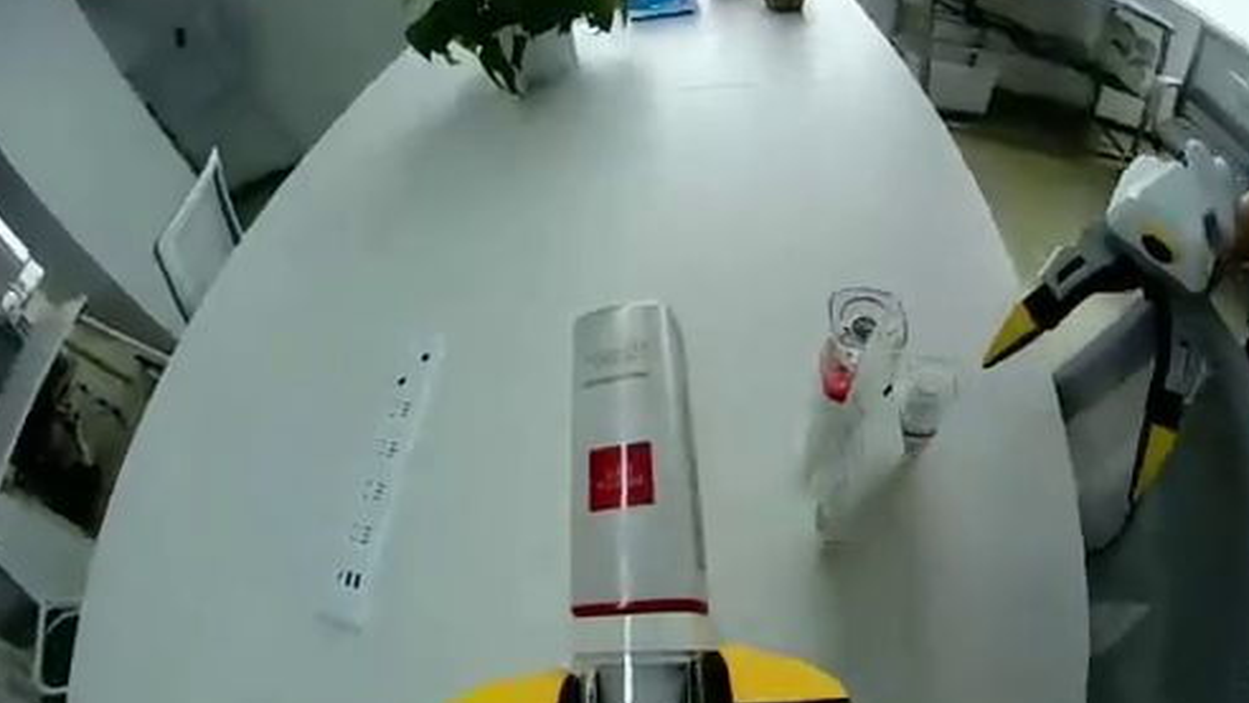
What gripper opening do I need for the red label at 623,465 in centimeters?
Maybe 1.4cm.

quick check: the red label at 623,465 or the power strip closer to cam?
The red label is in front.

